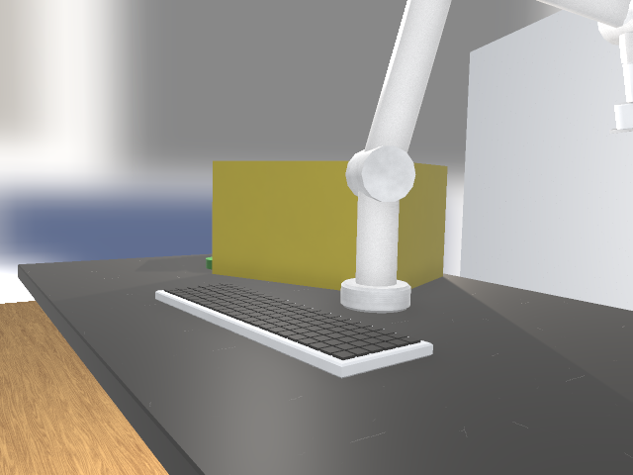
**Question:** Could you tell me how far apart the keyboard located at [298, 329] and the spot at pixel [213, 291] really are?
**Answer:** 256 mm

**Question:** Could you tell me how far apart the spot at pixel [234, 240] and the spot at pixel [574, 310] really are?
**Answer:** 598 mm

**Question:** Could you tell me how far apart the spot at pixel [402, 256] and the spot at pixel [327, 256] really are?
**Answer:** 127 mm

